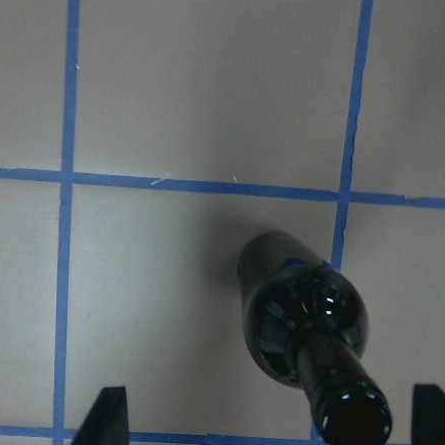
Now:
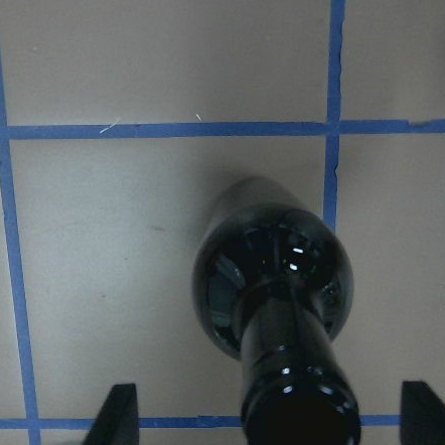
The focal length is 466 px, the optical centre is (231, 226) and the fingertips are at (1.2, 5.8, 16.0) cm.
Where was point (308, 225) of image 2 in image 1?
[336, 280]
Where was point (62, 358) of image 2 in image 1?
[93, 375]
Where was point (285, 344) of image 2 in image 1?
[337, 368]
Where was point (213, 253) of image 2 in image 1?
[264, 298]
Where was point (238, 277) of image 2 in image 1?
[285, 317]
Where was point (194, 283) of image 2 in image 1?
[246, 318]
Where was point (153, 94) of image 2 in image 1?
[199, 157]
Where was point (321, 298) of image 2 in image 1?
[350, 336]
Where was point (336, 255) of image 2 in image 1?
[357, 304]
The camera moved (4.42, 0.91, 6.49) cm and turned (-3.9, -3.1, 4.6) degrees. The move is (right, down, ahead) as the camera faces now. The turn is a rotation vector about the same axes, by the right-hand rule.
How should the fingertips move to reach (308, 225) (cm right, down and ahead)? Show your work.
Same point in image 1: (336, 280)
Lens distortion: small
Corrected for the turn = (336, 280) rotated by (3.9, 3.1, -4.6) degrees = (365, 239)
Parallax in x = 365 − 308 = 57 px
Pixels from centre = 365 − 231 = 134 px
Depth = (focal length × move right − pixels from centre × move ahead) / parallax = (466 × 4.42 − 134 × 6.49) / 57 = (2059.72 − 869.66) / 57 = 1190.06 / 57 = 20.9 cm
Right of the camera = (x − centre x) × depth / focal length = (308 − 231) × 20.9 / 466 = 3.5 cm
Down from the camera = (y − centre y) × depth / focal length = (225 − 226) × 20.9 / 466 = 0.0 cm
Offset = (right, down, depth) − fingertips = (3.5, 0.0, 20.9) − (1.2, 5.8, 16.0) = (2.3, -5.8, 4.9) cm
Between the fingers? no
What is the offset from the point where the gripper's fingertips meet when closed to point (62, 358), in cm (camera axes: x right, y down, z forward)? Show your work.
Same point in image 1: (93, 375)
Lens distortion: small
Corrected for the turn = (93, 375) rotated by (3.9, 3.1, -4.6) degrees = (133, 348)
Parallax in x = 133 − 62 = 71 px
Pixels from centre = 133 − 231 = -98 px
Depth = (focal length × move right − pixels from centre × move ahead) / parallax = (466 × 4.42 − (-98) × 6.49) / 71 = (2059.72 − (-636.02)) / 71 = 2695.74 / 71 = 38.0 cm
Right of the camera = (x − centre x) × depth / focal length = (62 − 231) × 38.0 / 466 = -13.8 cm
Down from the camera = (y − centre y) × depth / focal length = (358 − 226) × 38.0 / 466 = 10.8 cm
Offset = (right, down, depth) − fingertips = (-13.8, 10.8, 38.0) − (1.2, 5.8, 16.0) = (-15.0, 5.0, 22.0) cm
Between the fingers? no
